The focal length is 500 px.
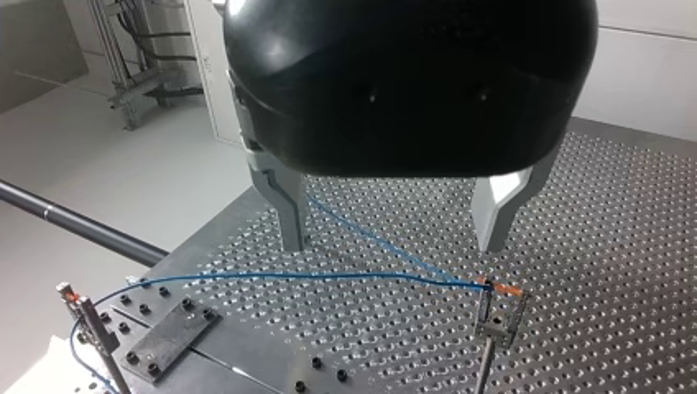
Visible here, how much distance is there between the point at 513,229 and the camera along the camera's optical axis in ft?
2.212

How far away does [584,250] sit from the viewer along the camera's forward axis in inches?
25.22

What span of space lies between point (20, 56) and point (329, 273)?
2431 mm

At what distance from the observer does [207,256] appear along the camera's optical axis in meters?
0.637

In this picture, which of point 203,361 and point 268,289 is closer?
point 203,361

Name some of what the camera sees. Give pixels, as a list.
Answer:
- clip (502,311)
- thin blue cable (329,276)

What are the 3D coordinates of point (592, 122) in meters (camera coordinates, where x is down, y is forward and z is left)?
(-0.153, 0.898, -0.429)

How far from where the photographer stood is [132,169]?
1.990 metres

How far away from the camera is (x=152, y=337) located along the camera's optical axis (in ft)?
1.760

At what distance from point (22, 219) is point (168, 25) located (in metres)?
0.983

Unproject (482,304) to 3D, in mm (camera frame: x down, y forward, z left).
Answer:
(80, 414, -107)

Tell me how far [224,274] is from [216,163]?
1.489m

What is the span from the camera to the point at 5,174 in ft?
6.488

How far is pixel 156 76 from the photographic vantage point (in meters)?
2.237

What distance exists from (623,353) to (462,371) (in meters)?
0.170

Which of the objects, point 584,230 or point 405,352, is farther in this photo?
point 584,230

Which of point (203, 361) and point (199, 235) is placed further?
point (199, 235)

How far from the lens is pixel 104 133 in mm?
2202
